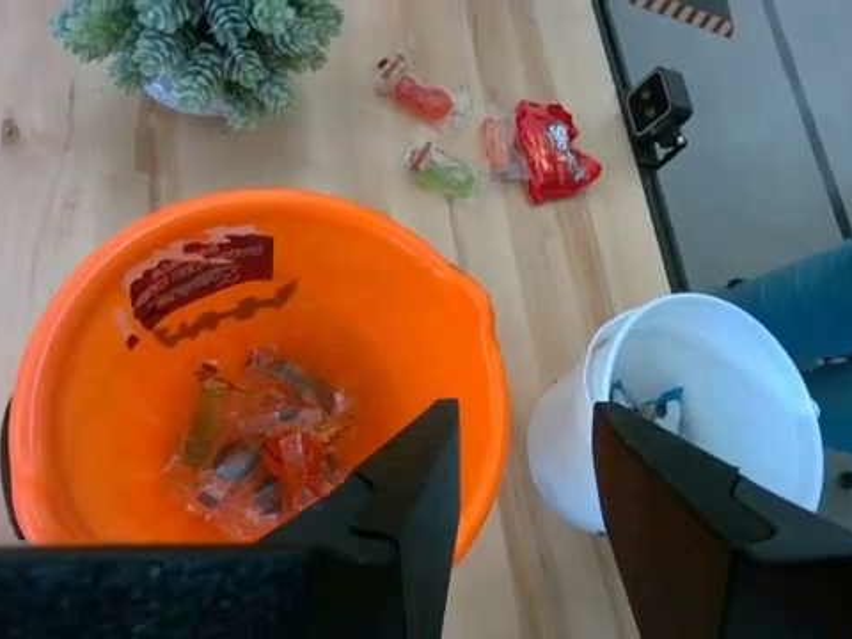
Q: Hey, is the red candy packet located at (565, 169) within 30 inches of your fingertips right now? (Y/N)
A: Y
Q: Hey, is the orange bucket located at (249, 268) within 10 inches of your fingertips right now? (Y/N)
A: Y
